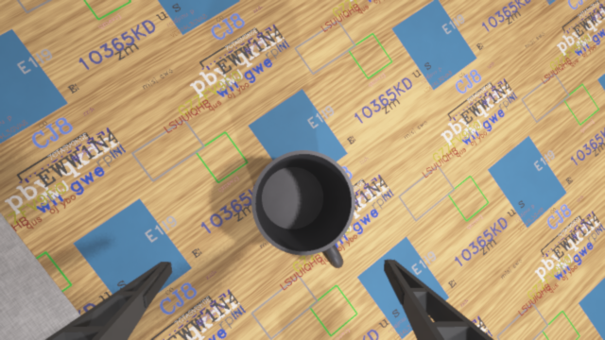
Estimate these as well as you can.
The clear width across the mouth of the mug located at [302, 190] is 0.074m.
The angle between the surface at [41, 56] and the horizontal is 0°.
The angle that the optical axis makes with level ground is 81°.
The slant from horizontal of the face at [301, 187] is 0°.
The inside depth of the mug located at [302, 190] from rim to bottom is 0.075m.
